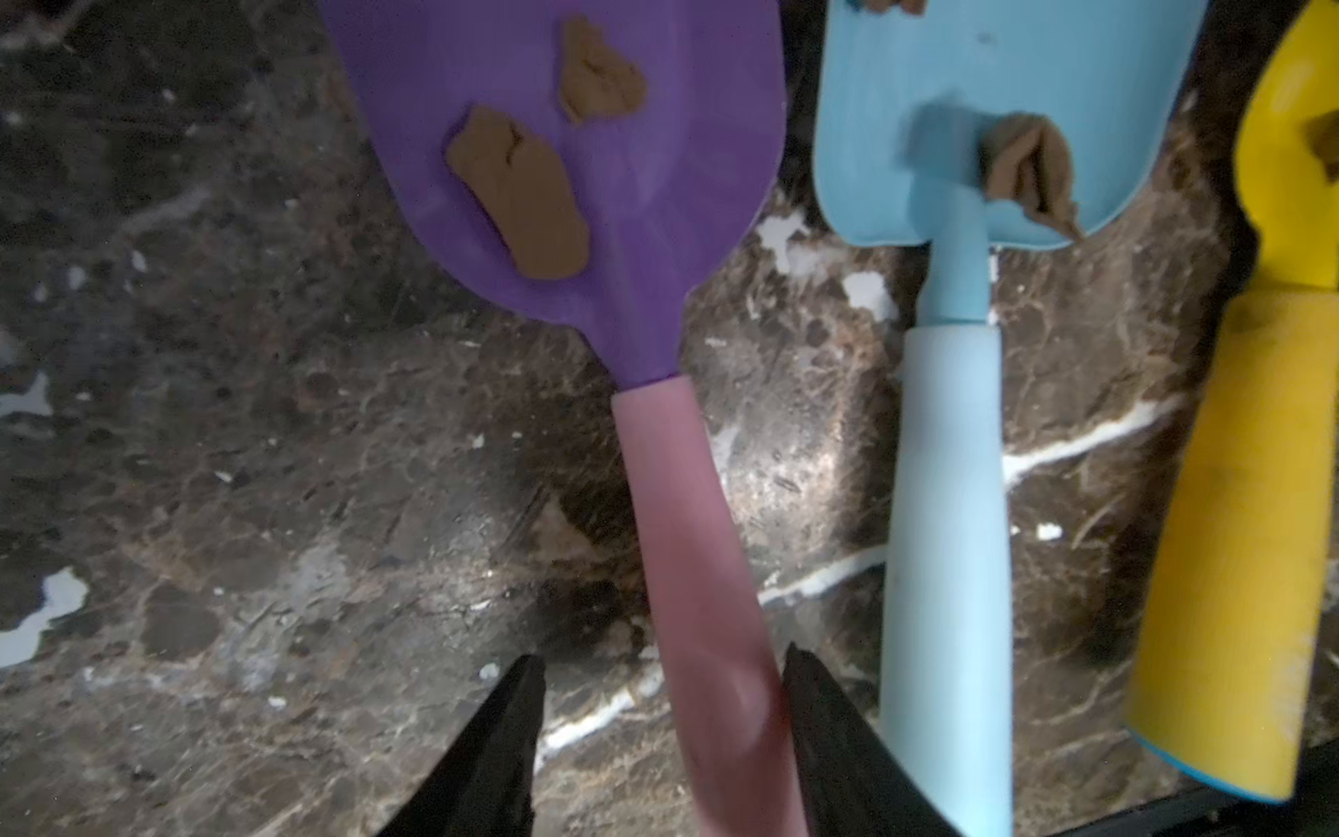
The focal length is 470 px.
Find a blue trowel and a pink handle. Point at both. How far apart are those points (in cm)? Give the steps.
Blue trowel: at (949, 506), depth ≈ 9.6 cm
Pink handle: at (687, 522), depth ≈ 8.6 cm
Gap in the image plane ≈ 5.4 cm
Depth gap = 9.6 − 8.6 = 1.0 cm
Total distance = √(gap in the image plane² + depth gap²) = √(5.4² + 1.0²) = 5.5 cm
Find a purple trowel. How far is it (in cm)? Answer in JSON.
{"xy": [674, 217], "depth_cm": 9.3}
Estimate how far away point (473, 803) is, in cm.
6.3
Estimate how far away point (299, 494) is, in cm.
10.0
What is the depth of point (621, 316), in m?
0.091
